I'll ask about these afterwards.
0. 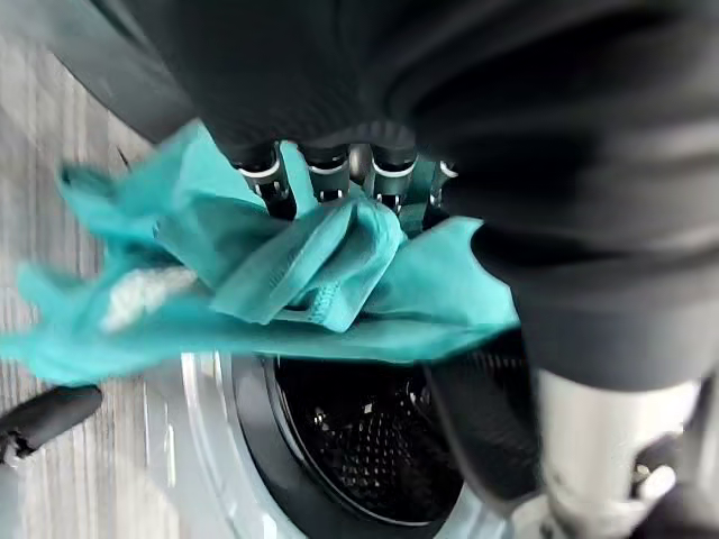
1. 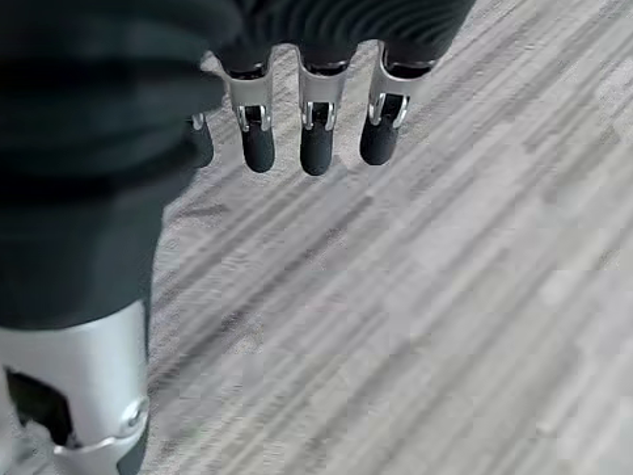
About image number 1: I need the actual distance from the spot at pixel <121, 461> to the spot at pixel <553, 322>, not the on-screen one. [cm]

59.1 cm.

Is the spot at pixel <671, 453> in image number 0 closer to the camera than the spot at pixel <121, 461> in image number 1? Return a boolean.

True

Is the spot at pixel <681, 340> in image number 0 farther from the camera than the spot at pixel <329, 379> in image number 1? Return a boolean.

False

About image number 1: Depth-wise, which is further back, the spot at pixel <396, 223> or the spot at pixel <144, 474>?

The spot at pixel <396, 223>.

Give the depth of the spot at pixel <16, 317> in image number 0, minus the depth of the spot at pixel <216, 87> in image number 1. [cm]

37.6 cm.

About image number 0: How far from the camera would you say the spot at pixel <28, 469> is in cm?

46.6 cm.

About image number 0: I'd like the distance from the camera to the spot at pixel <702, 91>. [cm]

4.2 cm.

